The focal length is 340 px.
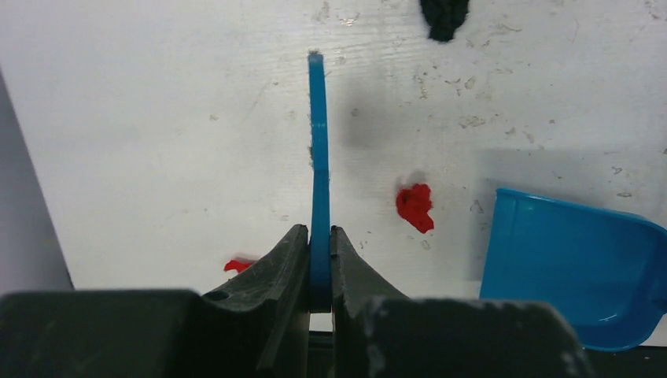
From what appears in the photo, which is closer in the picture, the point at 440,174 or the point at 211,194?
the point at 440,174

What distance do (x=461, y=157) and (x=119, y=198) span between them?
36.2cm

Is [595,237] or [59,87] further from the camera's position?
[59,87]

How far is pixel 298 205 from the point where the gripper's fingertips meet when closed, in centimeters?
19.7

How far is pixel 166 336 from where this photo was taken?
0.110 feet

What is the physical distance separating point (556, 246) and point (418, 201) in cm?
12.8

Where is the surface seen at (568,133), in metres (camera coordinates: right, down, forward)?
(0.201, -0.051, 0.286)

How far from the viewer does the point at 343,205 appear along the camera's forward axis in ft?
1.106

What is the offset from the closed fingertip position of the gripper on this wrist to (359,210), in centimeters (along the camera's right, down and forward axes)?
(3.3, 0.0, 18.7)

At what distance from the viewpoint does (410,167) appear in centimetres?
31.5

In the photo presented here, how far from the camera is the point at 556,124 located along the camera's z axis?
285mm

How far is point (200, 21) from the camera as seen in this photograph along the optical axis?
12.03 inches

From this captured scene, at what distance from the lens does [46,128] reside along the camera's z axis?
364 mm

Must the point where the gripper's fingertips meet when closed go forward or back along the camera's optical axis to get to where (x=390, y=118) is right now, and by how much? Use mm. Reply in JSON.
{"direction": "forward", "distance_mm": 156}

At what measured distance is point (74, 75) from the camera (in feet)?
1.118

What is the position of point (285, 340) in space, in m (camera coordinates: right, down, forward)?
(-0.011, 0.034, 0.079)

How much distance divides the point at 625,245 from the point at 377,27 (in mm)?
286

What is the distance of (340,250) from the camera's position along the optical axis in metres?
0.110

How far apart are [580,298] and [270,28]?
0.372 metres

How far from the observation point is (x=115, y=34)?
321mm

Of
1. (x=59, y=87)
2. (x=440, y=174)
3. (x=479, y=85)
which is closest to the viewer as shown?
(x=479, y=85)

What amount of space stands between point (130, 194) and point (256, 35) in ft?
0.728

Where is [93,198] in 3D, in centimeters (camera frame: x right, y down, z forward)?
(-27.1, 0.6, 38.2)

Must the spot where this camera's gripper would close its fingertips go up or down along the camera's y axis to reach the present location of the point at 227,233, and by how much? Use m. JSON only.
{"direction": "down", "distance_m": 0.027}

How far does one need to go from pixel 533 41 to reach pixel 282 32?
0.208 meters

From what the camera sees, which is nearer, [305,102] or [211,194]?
[305,102]

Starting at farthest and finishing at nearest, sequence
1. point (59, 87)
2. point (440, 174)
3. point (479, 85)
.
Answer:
point (59, 87)
point (440, 174)
point (479, 85)
